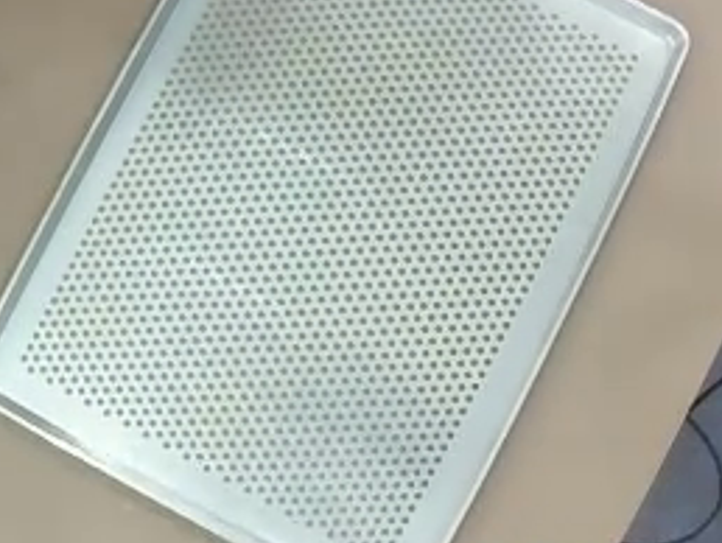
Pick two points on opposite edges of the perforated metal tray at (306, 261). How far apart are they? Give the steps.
Actual span ≈ 30.7 cm
Edge pixels: (108, 101), (551, 333)
Span in pixels = sqrt((551 - 108)^2 + (333 - 101)^2) = 500 px
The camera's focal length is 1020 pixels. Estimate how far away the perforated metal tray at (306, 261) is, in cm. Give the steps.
Distance from the camera = focal length * actual span / span in pixels = 1020 * 30.7 / 500 = 62.6 cm
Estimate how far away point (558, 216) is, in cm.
59.3
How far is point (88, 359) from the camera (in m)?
0.620
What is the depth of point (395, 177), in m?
0.607
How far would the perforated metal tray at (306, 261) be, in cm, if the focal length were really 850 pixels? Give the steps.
Distance from the camera = focal length * actual span / span in pixels = 850 * 30.7 / 500 = 52.2 cm
